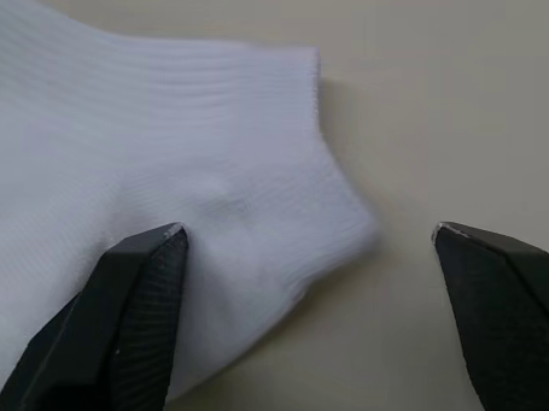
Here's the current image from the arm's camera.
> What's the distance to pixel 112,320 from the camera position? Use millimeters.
62mm
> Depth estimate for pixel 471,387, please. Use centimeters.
8.7cm
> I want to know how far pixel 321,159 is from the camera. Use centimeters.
10.1cm
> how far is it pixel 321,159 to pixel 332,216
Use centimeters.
1.3cm
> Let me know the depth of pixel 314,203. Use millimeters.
98mm
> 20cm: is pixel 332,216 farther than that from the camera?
No
